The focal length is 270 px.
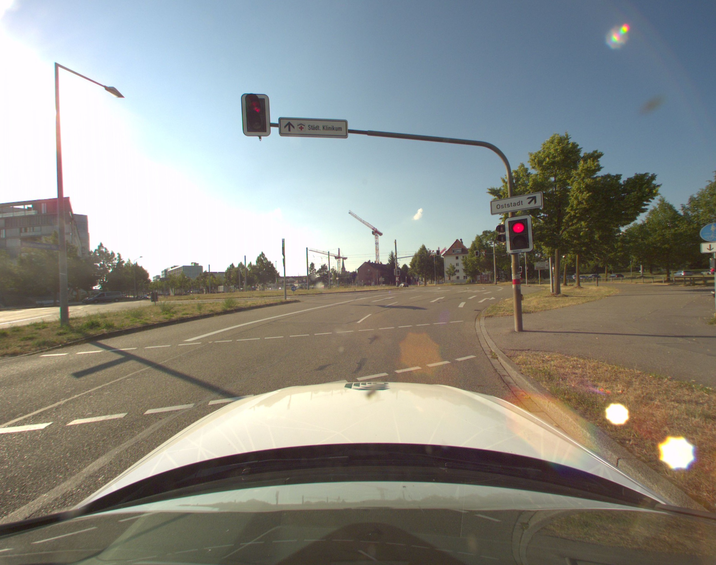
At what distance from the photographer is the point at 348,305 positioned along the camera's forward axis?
703 inches

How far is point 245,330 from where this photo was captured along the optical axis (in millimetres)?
8953

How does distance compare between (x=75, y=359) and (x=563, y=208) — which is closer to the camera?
(x=75, y=359)

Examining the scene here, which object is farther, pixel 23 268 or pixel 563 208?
pixel 23 268

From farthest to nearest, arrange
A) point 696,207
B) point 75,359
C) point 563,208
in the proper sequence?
point 696,207 → point 563,208 → point 75,359

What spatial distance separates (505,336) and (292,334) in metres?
5.92

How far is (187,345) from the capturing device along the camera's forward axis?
6.78 m

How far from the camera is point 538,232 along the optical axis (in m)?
15.4

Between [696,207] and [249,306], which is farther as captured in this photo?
[696,207]

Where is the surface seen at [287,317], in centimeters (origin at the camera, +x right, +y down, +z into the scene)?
(-341, 164, 1213)

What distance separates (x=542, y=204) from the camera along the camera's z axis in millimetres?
7099

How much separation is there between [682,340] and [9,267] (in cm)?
7056

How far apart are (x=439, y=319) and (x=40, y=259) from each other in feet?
231

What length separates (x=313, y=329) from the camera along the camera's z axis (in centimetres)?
872

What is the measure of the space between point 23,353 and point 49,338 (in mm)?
1832

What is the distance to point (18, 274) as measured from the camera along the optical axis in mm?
39924

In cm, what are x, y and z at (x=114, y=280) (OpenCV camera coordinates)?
(-5183, -12, 5591)

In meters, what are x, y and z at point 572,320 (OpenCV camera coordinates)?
(6.69, 1.24, 8.56)

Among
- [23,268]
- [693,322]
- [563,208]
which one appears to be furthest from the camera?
[23,268]

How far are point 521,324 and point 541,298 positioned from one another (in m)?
10.7

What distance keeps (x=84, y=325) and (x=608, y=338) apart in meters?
15.6

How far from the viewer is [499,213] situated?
7.60 meters

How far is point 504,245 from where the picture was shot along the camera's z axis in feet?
200
